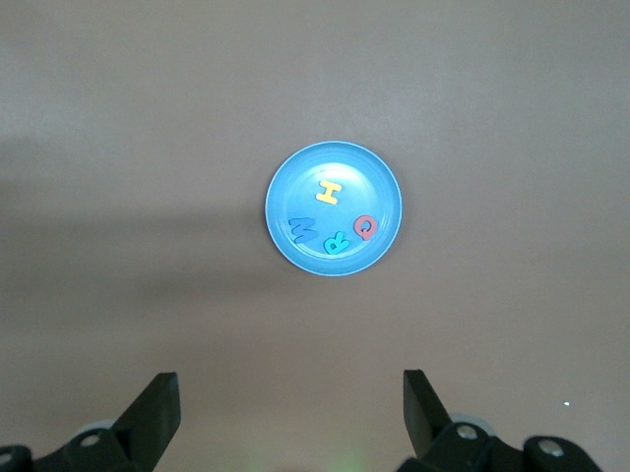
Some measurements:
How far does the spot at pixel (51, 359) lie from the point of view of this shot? Around 0.613m.
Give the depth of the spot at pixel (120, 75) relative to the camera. Around 0.531m.
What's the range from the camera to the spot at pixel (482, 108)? Around 0.547m.
